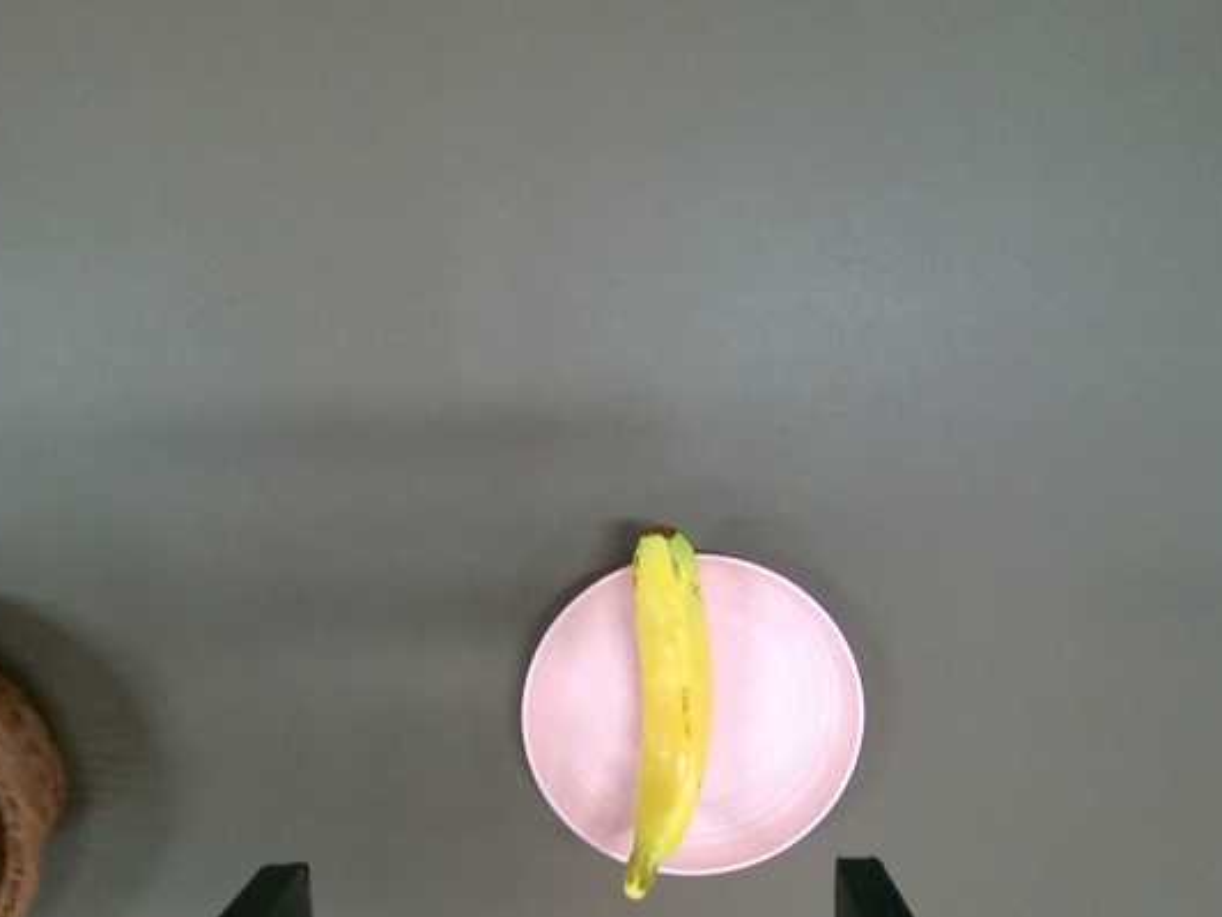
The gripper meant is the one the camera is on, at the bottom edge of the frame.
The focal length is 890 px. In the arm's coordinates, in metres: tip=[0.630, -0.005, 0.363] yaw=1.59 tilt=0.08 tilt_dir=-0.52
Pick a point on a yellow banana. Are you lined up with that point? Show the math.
Yellow banana: at (676, 663)
Going straight down, the gripper lands at: (632, 543)
Gap right in the picture ≈ 0.024 m
Gap up in the picture ≈ -0.057 m
Picture right, in the arm's axes = (cos(yaw), sin(yaw)) = (cos(1.59), sin(1.59)) = (-0.019, 1.000)
Picture up, in the arm's axes = (-sin(yaw), cos(yaw)) = (-1.000, -0.019)
Move = gap right · picture right + gap up · picture up = 0.024 · (-0.019, 1.000) + (-0.057) · (-1.000, -0.019) = (0.057, 0.025) m
Goal = tip + move = (0.630, -0.005) + (0.057, 0.025) = (0.687, 0.020) m
Distance to move = √(0.057² + 0.025²) = 0.062 m
Lined up (within 0.02 m)? 0.062 ≥ 0.02, so no
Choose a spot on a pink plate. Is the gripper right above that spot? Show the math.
Pink plate: at (789, 686)
Going straight down, the gripper lands at: (632, 543)
Gap right in the picture ≈ 0.090 m
Gap up in the picture ≈ -0.085 m
Picture right, in the arm's axes = (cos(yaw), sin(yaw)) = (cos(1.59), sin(1.59)) = (-0.019, 1.000)
Picture up, in the arm's axes = (-sin(yaw), cos(yaw)) = (-1.000, -0.019)
Move = gap right · picture right + gap up · picture up = 0.090 · (-0.019, 1.000) + (-0.085) · (-1.000, -0.019) = (0.083, 0.092) m
Goal = tip + move = (0.630, -0.005) + (0.083, 0.092) = (0.713, 0.087) m
Distance to move = √(0.083² + 0.092²) = 0.124 m
Lined up (within 0.02 m)? 0.124 ≥ 0.02, so no
